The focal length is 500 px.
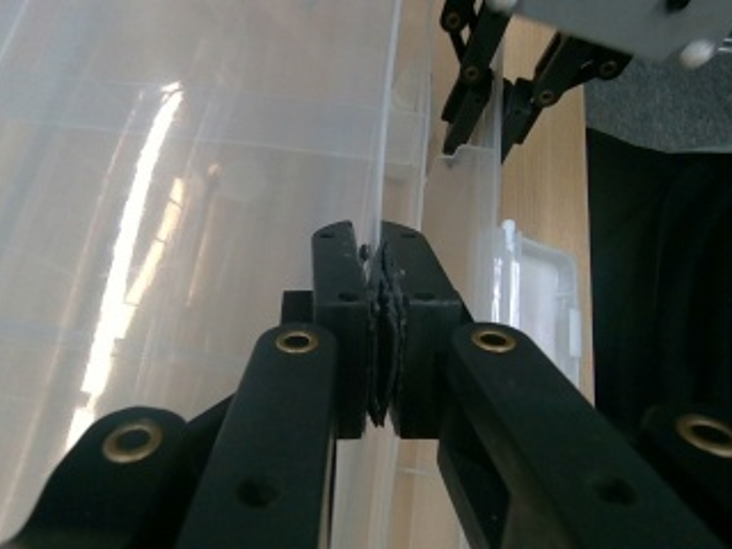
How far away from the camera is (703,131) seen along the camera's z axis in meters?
1.13

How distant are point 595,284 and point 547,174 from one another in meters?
0.08

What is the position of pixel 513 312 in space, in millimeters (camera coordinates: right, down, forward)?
(55, 14, 191)

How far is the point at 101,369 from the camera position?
20.9 centimetres

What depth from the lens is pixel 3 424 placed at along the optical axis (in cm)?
19.4

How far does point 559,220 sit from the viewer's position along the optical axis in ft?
0.99

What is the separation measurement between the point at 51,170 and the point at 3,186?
0.02 m

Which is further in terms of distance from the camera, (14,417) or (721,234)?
(721,234)

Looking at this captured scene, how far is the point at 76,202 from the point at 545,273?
0.709ft

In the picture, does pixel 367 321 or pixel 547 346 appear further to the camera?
pixel 547 346

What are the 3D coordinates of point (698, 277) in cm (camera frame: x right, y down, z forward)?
(18.8, 0.2, 29.5)

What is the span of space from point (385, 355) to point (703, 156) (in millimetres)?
371

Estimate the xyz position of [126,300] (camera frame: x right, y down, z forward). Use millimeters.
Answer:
(-109, 12, 219)

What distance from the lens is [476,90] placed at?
20.2 cm

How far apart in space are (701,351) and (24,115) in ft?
1.20

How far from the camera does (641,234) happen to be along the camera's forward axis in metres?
0.34

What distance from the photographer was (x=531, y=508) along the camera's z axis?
0.06 m

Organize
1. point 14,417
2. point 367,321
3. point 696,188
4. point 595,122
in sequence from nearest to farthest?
point 367,321 → point 14,417 → point 696,188 → point 595,122

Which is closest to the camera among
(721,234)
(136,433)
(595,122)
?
(136,433)

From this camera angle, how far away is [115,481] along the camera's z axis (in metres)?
0.05

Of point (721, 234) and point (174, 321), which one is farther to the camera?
point (721, 234)

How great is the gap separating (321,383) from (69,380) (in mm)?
186

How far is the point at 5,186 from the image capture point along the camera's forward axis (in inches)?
8.69
